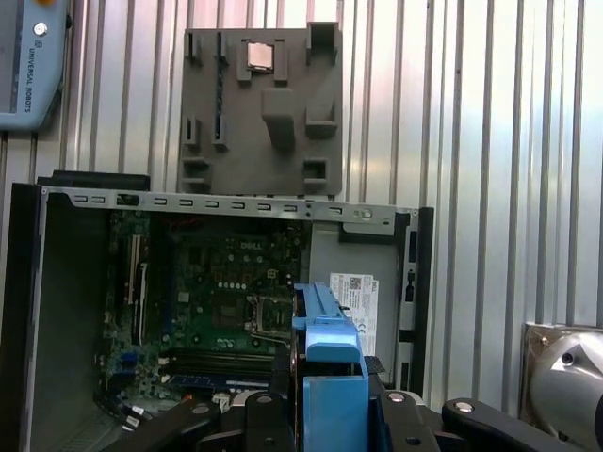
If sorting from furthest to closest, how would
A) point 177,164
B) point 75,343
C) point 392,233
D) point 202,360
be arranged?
1. point 177,164
2. point 202,360
3. point 75,343
4. point 392,233

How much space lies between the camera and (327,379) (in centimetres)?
12.2

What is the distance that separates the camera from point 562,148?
49.1cm

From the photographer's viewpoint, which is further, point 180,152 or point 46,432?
point 180,152

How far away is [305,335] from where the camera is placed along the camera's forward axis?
0.145 m

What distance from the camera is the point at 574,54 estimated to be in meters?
0.494

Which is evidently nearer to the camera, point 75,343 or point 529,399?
point 75,343

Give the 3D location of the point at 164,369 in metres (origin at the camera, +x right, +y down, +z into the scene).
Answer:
(-0.164, 0.170, 0.453)

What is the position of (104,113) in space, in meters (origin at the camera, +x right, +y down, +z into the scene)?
(-0.260, -0.156, 0.493)

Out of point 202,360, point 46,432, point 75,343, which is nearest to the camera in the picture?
point 46,432

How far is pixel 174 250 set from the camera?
1.538ft

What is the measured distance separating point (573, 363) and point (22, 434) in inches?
22.76

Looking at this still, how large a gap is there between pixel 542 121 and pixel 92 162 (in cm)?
59.9

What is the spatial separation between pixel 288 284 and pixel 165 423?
36.2cm

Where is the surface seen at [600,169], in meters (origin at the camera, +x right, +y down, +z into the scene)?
(0.399, -0.081, 0.490)

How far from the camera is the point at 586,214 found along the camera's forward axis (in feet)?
1.604

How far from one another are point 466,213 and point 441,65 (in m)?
0.200

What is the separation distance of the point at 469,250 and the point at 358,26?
0.331 metres

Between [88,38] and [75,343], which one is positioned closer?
[75,343]

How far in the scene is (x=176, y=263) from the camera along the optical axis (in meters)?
0.470

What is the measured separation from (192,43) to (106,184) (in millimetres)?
234

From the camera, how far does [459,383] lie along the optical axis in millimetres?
485

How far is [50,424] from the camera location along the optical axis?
1.167 feet
